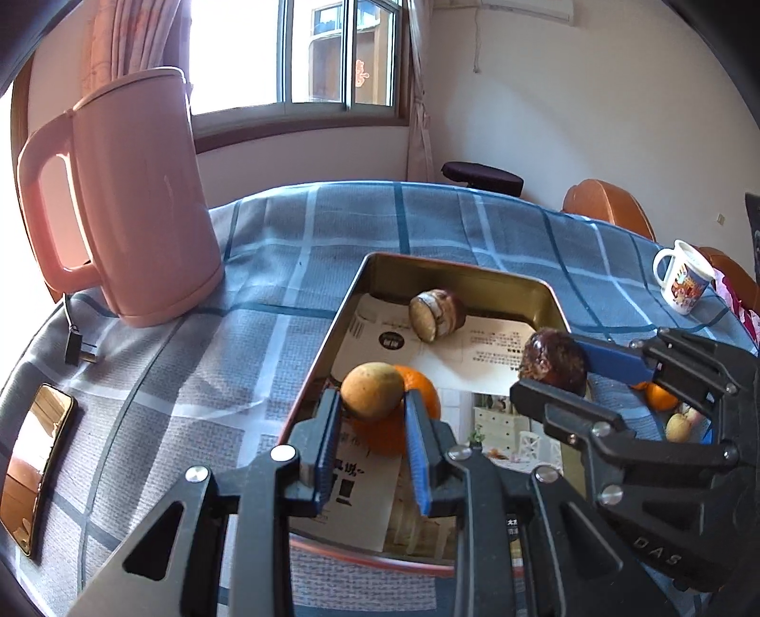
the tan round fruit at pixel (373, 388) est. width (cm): 2.5
